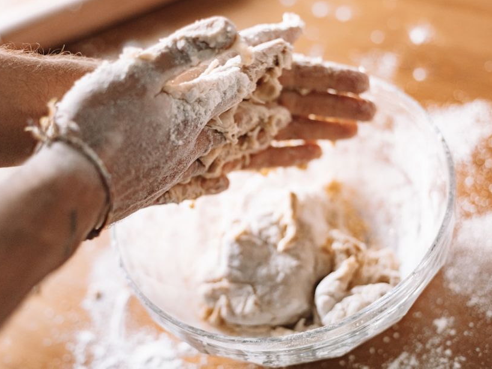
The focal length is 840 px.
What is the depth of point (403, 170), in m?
0.621
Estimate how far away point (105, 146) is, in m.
0.440
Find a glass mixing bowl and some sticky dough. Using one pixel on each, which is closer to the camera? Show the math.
Glass mixing bowl: pixel (383, 201), depth ≈ 62.0 cm
Sticky dough: pixel (294, 265), depth ≈ 56.0 cm
Comparison: 56.0 < 62.0
Answer: sticky dough
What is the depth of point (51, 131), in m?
0.433
